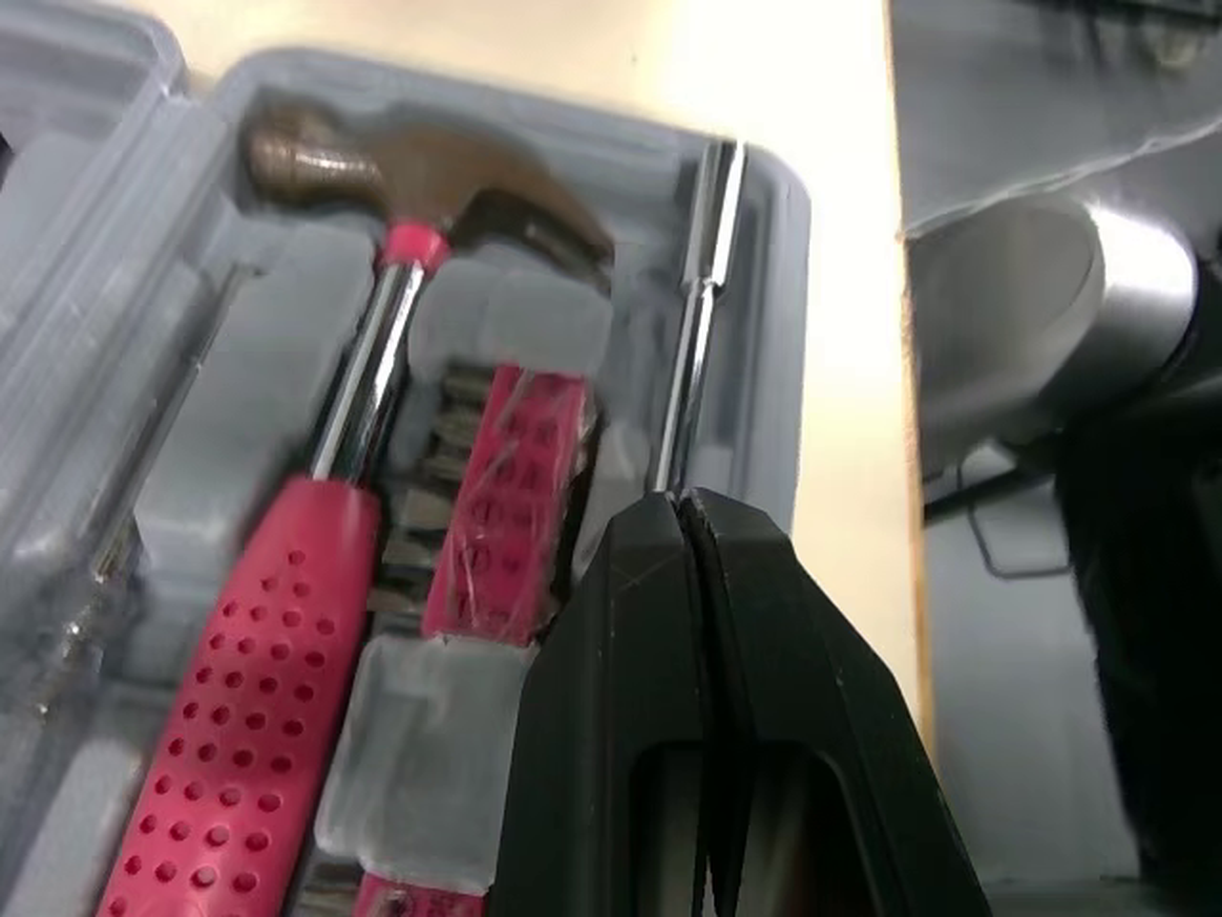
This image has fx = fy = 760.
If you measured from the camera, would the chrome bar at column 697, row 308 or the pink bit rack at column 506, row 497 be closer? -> The pink bit rack
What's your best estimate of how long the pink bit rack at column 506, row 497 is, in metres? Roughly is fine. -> 0.04 m
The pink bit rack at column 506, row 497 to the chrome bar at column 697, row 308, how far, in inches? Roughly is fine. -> 2 in
